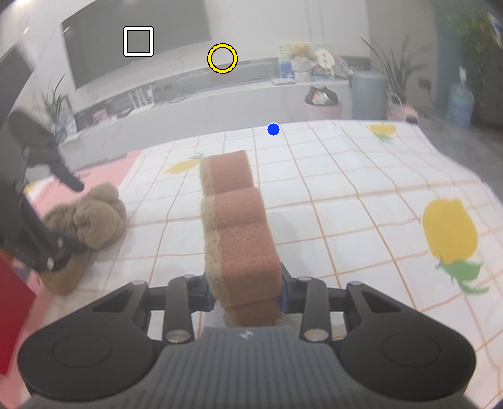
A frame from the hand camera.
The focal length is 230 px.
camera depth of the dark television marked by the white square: 122 centimetres
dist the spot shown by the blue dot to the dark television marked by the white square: 159 centimetres
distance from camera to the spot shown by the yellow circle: 144 centimetres
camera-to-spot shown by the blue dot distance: 39 centimetres
